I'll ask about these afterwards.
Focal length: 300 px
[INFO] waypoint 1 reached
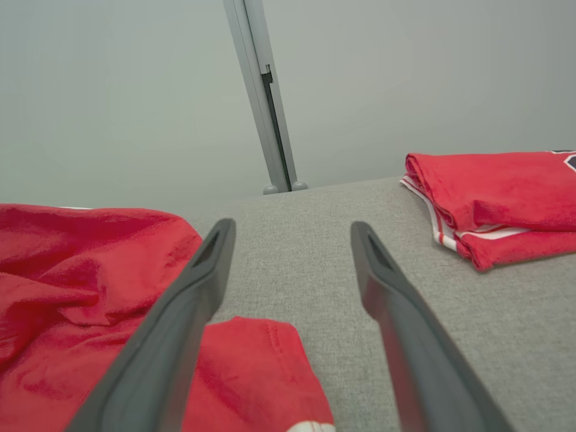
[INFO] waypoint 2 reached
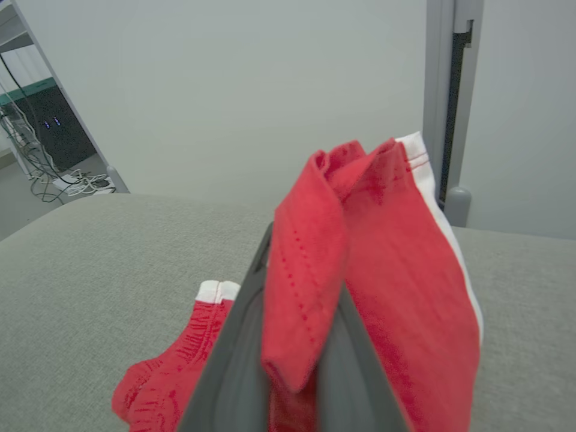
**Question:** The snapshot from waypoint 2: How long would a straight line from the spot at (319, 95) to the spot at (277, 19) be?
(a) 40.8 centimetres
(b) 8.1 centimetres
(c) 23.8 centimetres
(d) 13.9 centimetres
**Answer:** d

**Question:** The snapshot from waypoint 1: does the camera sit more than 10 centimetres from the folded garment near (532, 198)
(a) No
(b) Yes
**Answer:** b

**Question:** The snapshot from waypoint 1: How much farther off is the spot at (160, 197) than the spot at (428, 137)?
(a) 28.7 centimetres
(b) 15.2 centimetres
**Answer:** b

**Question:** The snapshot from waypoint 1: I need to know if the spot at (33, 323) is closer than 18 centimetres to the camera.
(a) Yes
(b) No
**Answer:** b

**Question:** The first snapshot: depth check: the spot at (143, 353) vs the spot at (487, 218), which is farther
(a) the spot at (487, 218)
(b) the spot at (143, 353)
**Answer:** a

